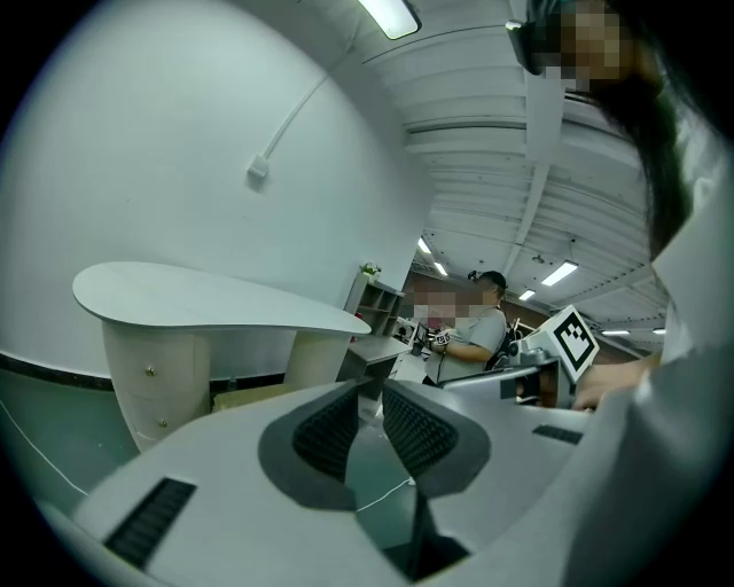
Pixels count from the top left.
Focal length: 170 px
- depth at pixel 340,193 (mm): 1131
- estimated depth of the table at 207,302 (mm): 411
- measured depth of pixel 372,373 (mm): 1921
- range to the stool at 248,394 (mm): 523
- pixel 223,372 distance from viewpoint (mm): 844
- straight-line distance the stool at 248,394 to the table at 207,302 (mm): 378
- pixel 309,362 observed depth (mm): 790
